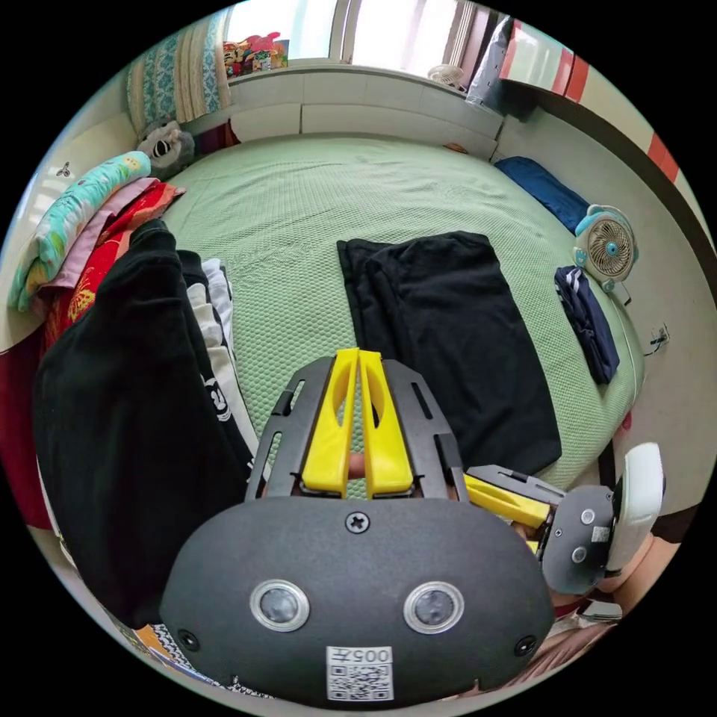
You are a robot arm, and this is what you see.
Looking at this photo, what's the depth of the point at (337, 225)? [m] About 0.329 m.
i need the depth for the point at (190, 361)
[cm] It's roughly 10.7 cm from the lens.
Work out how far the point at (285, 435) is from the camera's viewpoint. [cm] The depth is 7.4 cm.
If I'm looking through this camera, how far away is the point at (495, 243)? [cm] 37.7 cm or so.
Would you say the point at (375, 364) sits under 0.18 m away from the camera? Yes
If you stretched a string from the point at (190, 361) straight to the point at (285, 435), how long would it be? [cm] They're about 9.2 cm apart.
